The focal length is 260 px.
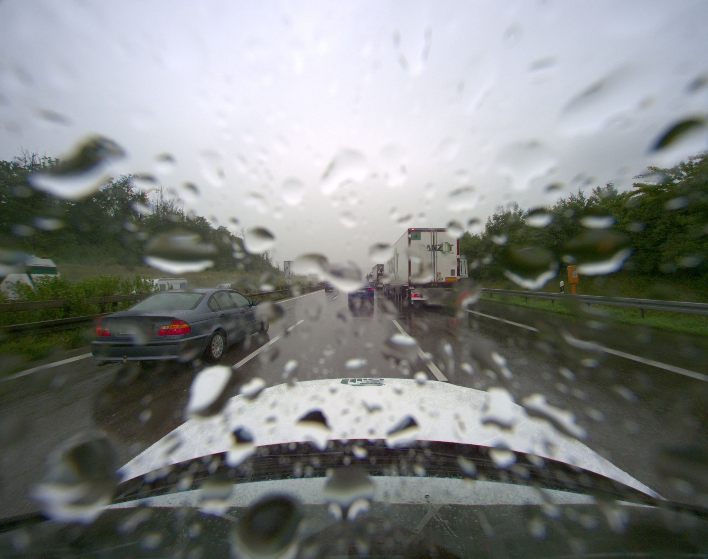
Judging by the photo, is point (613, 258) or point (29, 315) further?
point (613, 258)

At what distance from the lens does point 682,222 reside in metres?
9.67

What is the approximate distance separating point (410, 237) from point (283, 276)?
21.1 metres

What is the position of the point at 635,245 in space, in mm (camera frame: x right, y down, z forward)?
(12922, -1508, 12397)

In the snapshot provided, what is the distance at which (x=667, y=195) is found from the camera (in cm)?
1168

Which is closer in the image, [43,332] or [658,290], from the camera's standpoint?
[43,332]

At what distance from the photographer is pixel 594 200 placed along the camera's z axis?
56.1 ft

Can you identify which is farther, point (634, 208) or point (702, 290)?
point (634, 208)

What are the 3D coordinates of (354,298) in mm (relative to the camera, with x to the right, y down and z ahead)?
(-271, 1327, 17115)

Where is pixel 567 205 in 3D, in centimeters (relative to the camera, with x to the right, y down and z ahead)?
(1314, -452, 1667)

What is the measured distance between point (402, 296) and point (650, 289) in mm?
11144

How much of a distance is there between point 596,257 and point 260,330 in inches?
719

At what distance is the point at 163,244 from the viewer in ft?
254

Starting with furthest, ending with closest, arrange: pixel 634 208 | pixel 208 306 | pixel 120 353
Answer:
pixel 634 208 → pixel 208 306 → pixel 120 353

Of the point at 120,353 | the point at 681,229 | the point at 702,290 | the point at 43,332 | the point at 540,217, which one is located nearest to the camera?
the point at 120,353

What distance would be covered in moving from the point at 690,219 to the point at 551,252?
958 cm

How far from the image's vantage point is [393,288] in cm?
1339

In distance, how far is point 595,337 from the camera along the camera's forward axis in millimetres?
6601

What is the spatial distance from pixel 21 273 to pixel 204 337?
15699 mm

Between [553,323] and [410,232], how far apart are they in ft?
26.4

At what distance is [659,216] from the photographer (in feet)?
39.4

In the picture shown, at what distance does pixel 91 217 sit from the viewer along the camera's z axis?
233 feet

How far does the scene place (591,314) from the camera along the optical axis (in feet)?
32.9
